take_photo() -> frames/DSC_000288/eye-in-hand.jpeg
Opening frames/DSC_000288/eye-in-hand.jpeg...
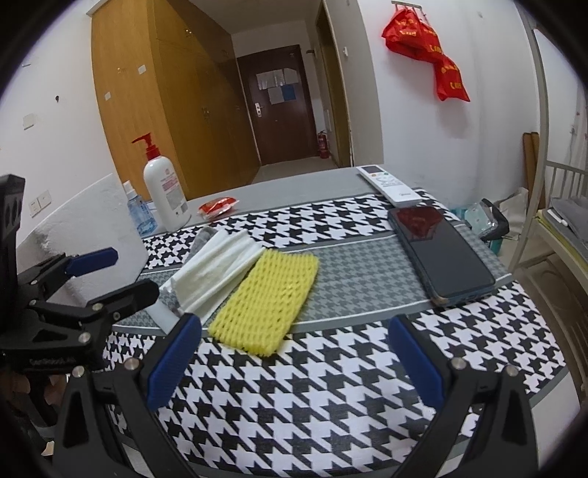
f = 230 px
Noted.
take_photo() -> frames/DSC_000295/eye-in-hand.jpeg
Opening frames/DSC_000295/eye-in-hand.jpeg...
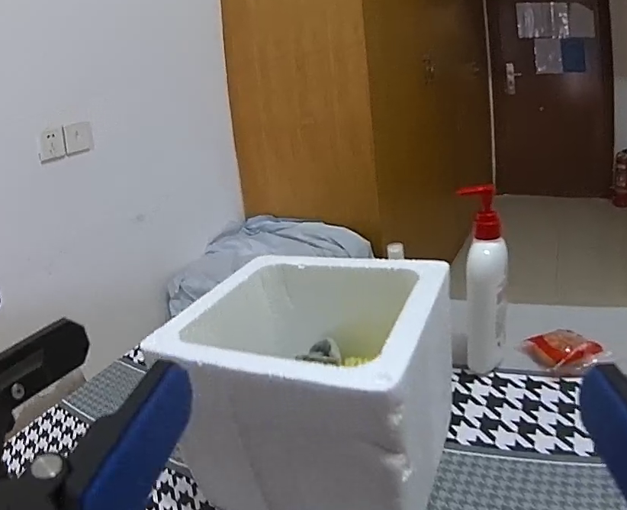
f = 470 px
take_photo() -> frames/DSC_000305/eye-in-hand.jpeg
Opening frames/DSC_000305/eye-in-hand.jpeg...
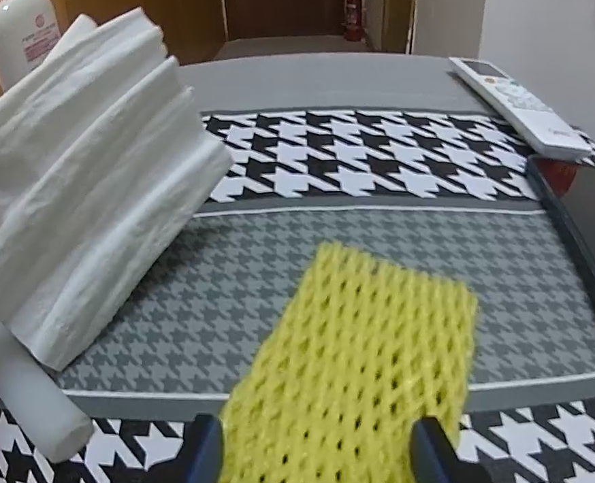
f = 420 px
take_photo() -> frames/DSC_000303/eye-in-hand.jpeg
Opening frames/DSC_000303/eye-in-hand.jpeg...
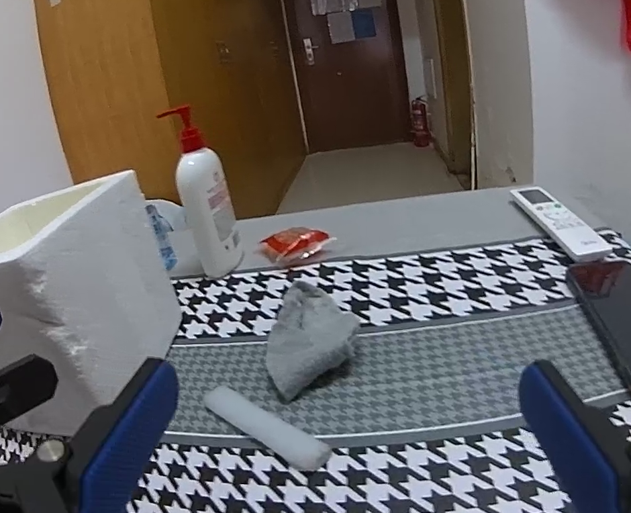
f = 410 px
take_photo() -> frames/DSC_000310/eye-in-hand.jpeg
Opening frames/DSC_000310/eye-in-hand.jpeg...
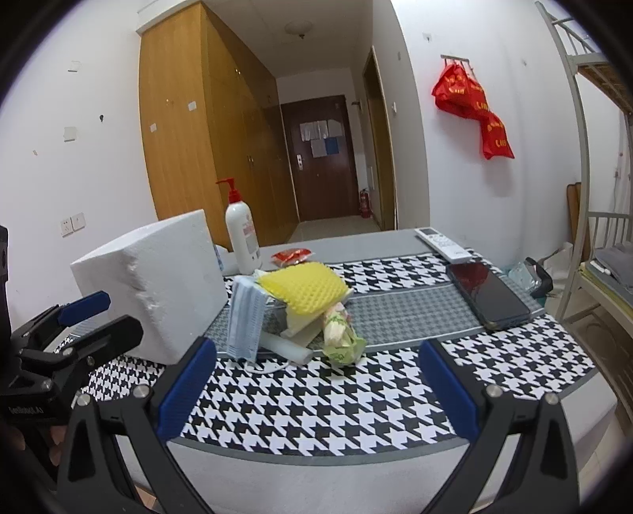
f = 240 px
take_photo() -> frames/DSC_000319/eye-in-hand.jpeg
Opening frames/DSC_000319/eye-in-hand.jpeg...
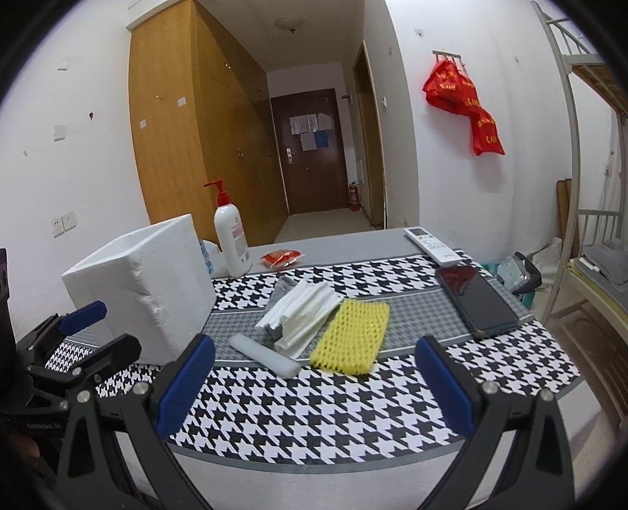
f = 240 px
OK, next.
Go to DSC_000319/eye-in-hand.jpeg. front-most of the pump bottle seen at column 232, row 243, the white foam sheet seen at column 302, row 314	The white foam sheet
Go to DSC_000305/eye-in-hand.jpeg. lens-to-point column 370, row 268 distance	16.6 centimeters
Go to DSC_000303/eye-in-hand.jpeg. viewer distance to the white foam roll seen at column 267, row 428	25.5 centimeters
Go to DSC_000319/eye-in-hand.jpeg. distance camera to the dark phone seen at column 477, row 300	27.3 centimeters
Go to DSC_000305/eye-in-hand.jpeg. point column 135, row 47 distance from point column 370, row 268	12.6 centimeters
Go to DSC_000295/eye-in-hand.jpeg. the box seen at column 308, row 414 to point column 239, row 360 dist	5.1 centimeters
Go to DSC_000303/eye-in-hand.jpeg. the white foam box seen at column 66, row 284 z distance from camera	23.3 centimeters
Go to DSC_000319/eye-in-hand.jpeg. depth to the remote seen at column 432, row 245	42.8 centimeters
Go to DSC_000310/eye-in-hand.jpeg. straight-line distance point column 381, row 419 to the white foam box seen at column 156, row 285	26.1 centimeters
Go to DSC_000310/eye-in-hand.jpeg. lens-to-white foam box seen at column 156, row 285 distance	22.8 centimeters
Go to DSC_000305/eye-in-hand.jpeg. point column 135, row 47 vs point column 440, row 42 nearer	Point column 135, row 47
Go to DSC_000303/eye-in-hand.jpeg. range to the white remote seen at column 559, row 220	40.2 centimeters
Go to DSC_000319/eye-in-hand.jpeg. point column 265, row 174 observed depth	271.9 centimeters
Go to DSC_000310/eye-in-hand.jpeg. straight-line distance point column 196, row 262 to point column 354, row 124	378.8 centimeters
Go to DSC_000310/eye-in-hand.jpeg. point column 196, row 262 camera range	31.6 centimeters
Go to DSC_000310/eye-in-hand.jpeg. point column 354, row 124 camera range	326.9 centimeters
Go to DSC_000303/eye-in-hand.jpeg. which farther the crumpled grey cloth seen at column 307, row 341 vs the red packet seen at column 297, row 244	The red packet
